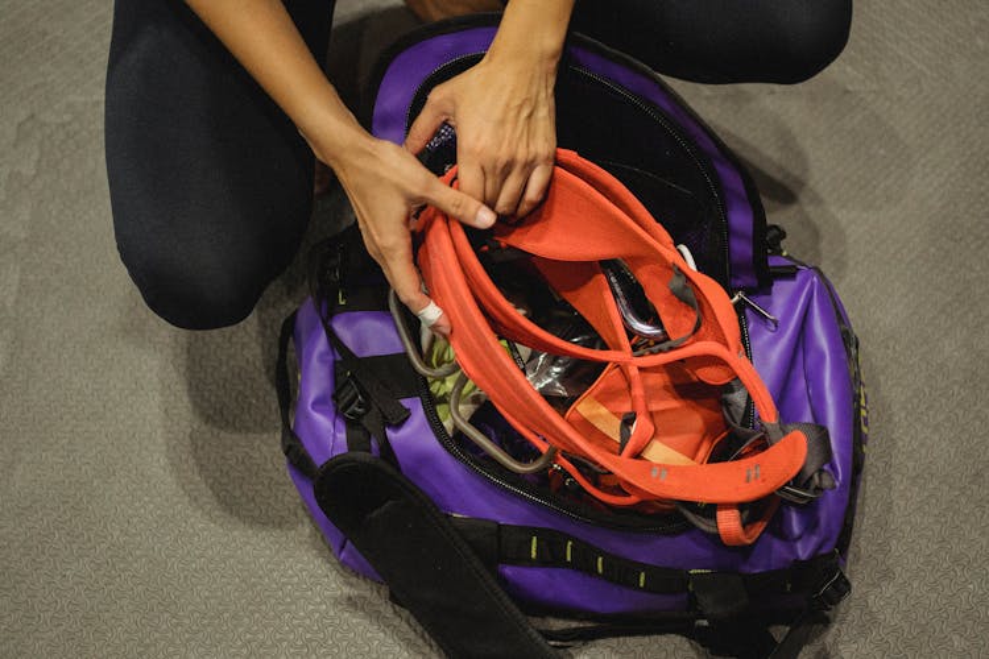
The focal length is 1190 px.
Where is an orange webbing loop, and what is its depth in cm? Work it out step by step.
Position in the image: (653, 260)
Endpoints: (447, 178), (769, 494)
Size in pixels = sqrt((769 - 447)^2 + (494 - 178)^2) = 451 px
Real size ≈ 35.0 cm
Depth = focal length * real size / size in pixels = 1190 * 35.0 / 451 = 92.4 cm
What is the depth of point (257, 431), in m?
1.14
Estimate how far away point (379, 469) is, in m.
0.97
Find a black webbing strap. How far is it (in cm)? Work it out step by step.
Position in the image: (653, 576)
Endpoints: (451, 521), (843, 596)
Size in pixels = sqrt((843 - 451)^2 + (596 - 521)^2) = 399 px
Real size ≈ 33.0 cm
Depth = focal length * real size / size in pixels = 1190 * 33.0 / 399 = 98.4 cm
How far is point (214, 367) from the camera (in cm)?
116.3
